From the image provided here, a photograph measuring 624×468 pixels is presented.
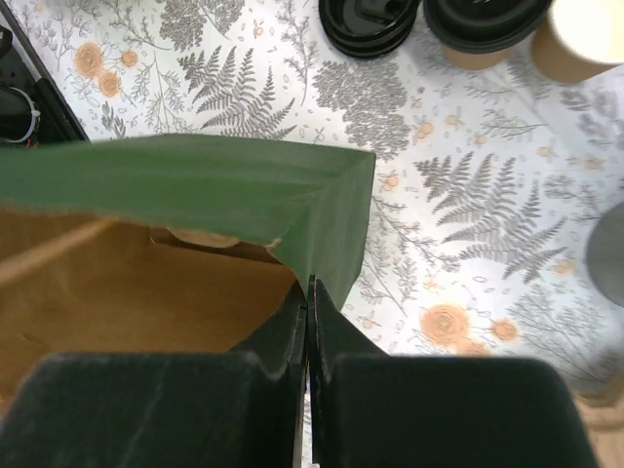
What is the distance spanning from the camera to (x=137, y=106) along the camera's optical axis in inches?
17.43

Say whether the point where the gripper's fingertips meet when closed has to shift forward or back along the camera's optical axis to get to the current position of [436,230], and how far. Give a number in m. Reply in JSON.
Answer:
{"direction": "forward", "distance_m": 0.229}

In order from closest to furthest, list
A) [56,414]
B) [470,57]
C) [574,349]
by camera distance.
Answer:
[56,414], [470,57], [574,349]

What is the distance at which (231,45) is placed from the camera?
0.410 m

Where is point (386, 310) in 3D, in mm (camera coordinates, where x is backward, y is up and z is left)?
(-397, -75, -77)

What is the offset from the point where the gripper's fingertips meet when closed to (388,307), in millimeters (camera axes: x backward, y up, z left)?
(-247, -53, -80)

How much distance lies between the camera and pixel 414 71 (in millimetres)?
370

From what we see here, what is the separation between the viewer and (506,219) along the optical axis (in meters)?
0.362

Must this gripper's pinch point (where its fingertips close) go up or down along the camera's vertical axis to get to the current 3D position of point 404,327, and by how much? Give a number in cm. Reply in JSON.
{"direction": "down", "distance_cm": 7.2}

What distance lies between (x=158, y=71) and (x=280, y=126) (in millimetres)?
161

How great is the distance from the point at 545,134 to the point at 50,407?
0.410 meters

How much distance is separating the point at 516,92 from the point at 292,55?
0.723 ft

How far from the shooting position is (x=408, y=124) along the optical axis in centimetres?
37.6

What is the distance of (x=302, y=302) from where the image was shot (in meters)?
0.116

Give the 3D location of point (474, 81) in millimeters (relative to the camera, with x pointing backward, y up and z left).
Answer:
(-358, 148, -153)

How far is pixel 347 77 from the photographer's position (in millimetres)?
385

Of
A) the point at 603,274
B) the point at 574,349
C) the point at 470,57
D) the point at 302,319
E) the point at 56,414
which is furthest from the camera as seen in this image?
the point at 574,349

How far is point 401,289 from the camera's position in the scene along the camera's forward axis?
15.42 inches

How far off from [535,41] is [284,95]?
0.232m

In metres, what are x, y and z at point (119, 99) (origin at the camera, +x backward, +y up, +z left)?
(-0.448, 0.163, 0.227)

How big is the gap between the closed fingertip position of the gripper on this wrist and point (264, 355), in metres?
0.072

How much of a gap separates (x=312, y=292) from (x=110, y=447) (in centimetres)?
9.9

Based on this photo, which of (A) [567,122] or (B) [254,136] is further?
(B) [254,136]

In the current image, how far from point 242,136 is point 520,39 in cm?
27.0

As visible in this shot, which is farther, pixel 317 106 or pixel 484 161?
pixel 317 106

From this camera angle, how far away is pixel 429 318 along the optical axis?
1.271ft

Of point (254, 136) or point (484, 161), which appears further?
point (254, 136)
